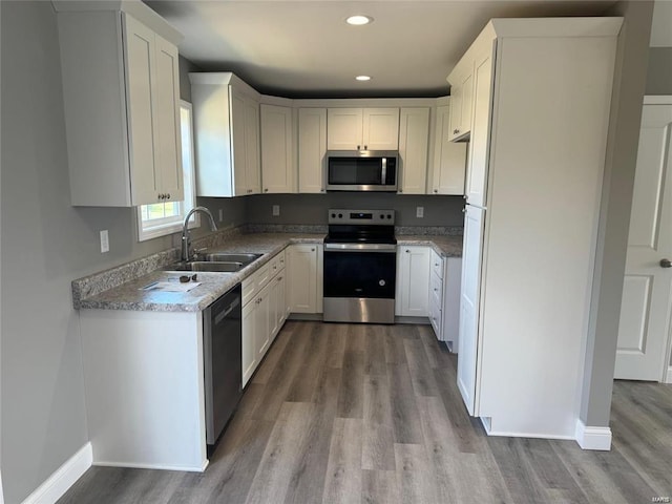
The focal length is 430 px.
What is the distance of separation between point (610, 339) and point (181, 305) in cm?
228

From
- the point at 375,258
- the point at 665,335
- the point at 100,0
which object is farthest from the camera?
the point at 375,258

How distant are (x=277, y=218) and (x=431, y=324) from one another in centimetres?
214

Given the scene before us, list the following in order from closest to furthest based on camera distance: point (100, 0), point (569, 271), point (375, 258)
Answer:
point (100, 0) < point (569, 271) < point (375, 258)

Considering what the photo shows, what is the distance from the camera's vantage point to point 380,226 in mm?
4934

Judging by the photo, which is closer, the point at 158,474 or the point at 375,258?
the point at 158,474

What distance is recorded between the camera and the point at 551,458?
235 cm

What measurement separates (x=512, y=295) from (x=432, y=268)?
1.89 metres

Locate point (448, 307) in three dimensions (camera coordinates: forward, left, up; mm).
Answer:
(3750, -994, -486)

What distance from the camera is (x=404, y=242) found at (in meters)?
4.38

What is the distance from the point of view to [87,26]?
1948 millimetres

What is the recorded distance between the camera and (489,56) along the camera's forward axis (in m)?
2.29

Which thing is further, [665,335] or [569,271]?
[665,335]

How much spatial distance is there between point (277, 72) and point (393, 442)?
10.3 feet

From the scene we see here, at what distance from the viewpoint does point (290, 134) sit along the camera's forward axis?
4598mm

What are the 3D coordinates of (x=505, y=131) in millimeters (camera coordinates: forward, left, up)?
(2299, -916, 649)

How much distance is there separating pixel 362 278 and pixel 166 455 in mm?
2626

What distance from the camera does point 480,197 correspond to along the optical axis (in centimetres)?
247

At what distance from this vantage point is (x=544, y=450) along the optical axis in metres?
2.42

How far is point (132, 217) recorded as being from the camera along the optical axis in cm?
260

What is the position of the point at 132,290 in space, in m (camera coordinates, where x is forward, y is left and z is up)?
(2.32, 1.11, -0.21)

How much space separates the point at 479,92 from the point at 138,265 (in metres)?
2.31
